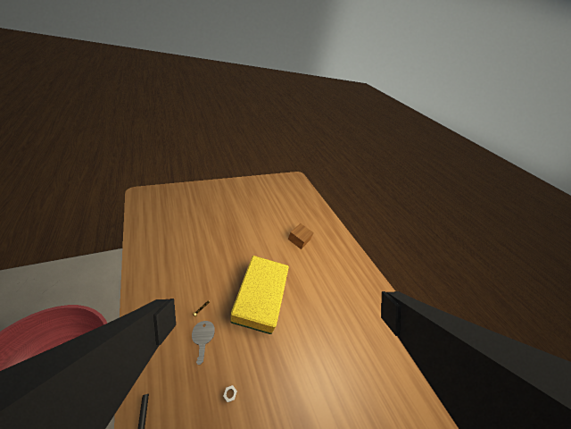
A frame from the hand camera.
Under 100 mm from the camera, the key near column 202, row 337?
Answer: no
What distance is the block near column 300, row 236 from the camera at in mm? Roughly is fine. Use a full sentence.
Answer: From the viewpoint of this photo, the block near column 300, row 236 is 390 mm away.
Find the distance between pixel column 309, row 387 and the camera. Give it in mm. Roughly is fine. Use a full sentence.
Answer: The distance from the camera to pixel column 309, row 387 comes out to 255 mm.
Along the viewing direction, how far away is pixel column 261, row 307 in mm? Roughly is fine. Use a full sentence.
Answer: The image puts pixel column 261, row 307 at a depth of 275 mm.
